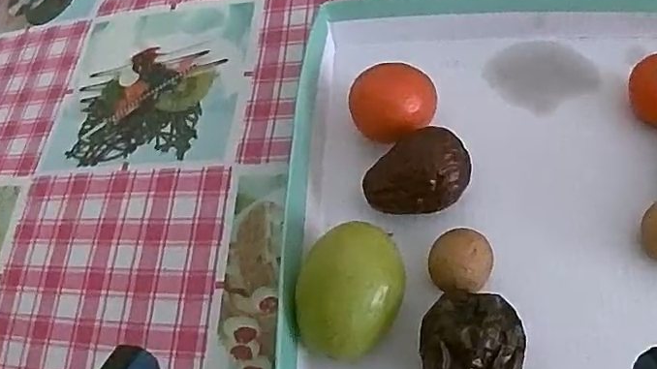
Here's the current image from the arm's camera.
What 3D move in camera directions (left/right, up/down, forward/back) takes the green fruit at pixel 348,292 to the position of the small round brown fruit at pixel 461,257? Report lengths in millimeters. Positive means right and up and forward.
=> (+41, +10, +18)
Is the green fruit at pixel 348,292 over 57 millimeters wide? Return a boolean.
=> false
